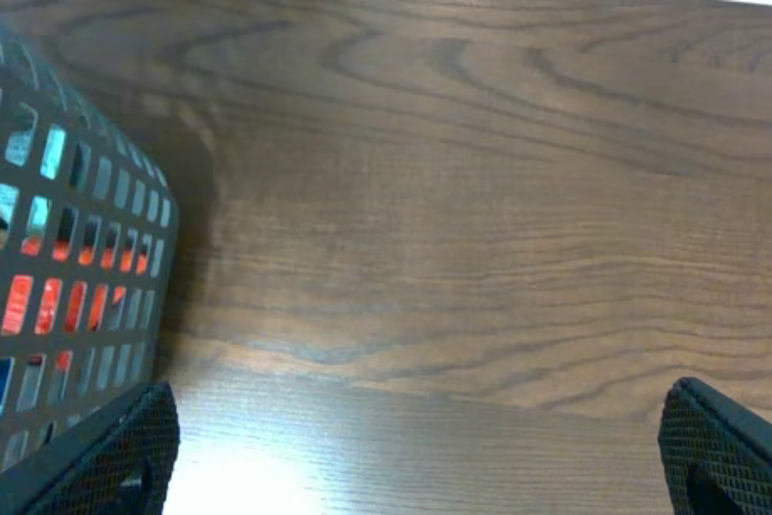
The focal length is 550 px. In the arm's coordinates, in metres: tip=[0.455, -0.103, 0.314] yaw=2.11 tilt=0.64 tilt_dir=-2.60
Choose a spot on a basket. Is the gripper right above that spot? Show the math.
Basket: at (34, 212)
Spot straight below the gripper: (426, 365)
Gap right in the image ≈ -0.172 m
Gap up in the image ≈ 0.069 m
Image right, in the arm's axes = (cos(yaw), sin(yaw)) = (cos(2.11), sin(2.11)) = (-0.513, 0.858)
Image up, in the arm's axes = (-sin(yaw), cos(yaw)) = (-0.858, -0.513)
Move = gap right × image right + gap up × image up = -0.172 × (-0.513, 0.858) + 0.069 × (-0.858, -0.513) = (0.029, -0.183) m
New position = tip + move = (0.455, -0.103) + (0.029, -0.183) = (0.484, -0.286) m
Length of the move = √(0.029² + (-0.183)²) = 0.185 m
Lined up (within 0.02 m)? 0.185 ≥ 0.02, so no
